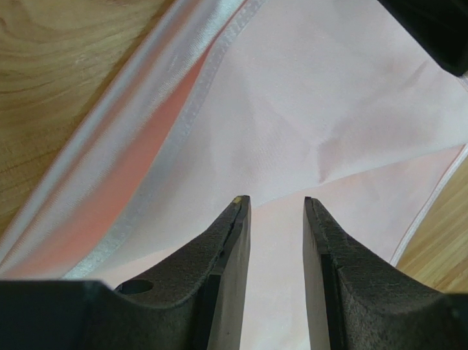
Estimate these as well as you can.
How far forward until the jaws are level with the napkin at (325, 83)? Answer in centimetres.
9.9 centimetres.
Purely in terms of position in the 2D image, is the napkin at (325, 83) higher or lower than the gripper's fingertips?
Higher.
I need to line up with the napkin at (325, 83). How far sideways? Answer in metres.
Right by 0.026 metres.
